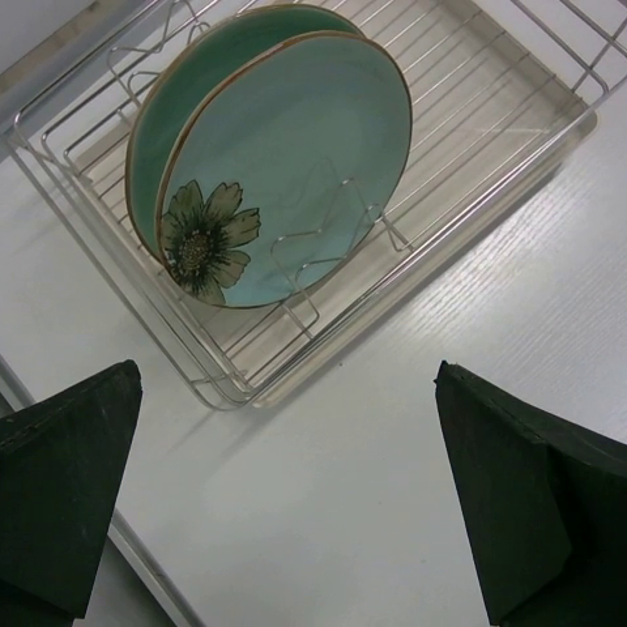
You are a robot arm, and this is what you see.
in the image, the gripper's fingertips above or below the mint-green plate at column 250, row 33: Below.
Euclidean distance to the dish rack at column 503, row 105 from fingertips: 423 millimeters.
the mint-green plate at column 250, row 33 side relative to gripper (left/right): Left.
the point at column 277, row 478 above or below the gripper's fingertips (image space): Below.
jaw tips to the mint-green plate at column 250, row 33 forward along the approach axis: 207 millimeters.
